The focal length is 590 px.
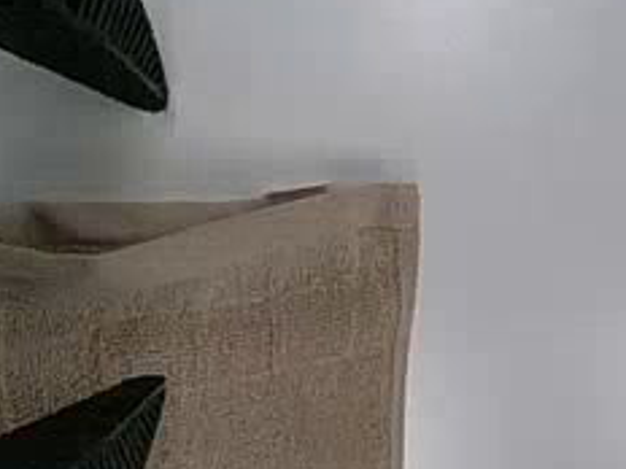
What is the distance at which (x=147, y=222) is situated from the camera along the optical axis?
7.87 inches

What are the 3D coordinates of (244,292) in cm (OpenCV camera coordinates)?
(-2.4, 2.1, 21.8)

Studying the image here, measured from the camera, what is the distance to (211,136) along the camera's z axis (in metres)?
0.206

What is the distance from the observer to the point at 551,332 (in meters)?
0.314

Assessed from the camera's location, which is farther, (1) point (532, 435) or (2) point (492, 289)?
(1) point (532, 435)

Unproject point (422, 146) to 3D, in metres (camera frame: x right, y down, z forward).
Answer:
(0.047, -0.037, 0.247)

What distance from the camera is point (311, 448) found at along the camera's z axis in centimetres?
24.7

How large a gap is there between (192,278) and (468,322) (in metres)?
0.144

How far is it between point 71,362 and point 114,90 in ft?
0.283

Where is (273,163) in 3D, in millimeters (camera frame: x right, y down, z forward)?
(-14, -26, 218)

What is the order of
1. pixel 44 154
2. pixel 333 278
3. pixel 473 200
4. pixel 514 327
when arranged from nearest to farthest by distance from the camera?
pixel 44 154 < pixel 333 278 < pixel 473 200 < pixel 514 327

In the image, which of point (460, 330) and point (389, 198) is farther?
point (460, 330)

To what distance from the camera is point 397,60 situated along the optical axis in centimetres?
23.3

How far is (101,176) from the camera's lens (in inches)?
7.62

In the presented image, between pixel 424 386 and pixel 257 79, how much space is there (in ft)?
0.533

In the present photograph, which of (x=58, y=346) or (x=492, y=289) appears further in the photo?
(x=492, y=289)

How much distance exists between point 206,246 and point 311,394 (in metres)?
0.085

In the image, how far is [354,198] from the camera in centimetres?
22.4

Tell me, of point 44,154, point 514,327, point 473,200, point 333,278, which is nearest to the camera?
point 44,154

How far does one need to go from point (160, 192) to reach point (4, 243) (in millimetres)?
47

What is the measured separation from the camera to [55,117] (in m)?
0.184

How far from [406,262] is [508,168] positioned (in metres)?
0.075

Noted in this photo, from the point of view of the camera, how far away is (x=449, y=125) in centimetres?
25.1
